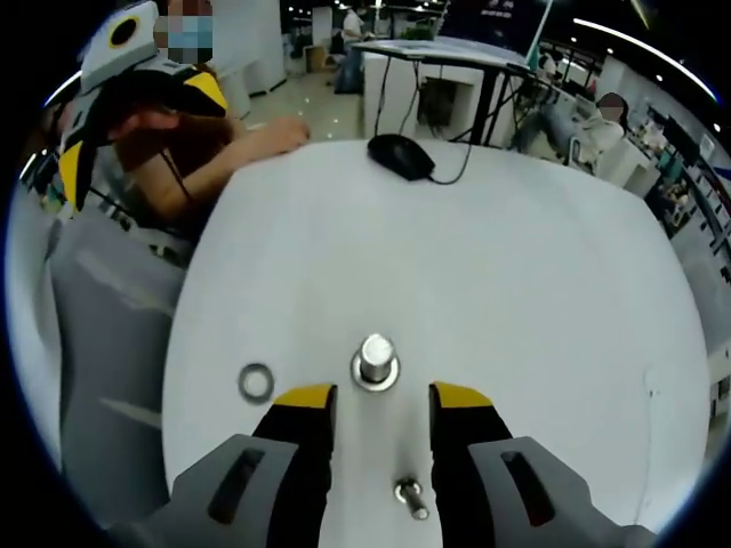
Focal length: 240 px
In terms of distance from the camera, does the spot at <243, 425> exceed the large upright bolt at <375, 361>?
yes
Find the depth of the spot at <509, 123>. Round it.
about 150 cm
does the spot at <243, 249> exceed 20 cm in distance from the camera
yes
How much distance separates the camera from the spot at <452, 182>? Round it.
about 30 cm
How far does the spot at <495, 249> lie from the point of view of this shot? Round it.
about 24 cm
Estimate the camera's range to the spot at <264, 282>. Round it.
about 22 cm
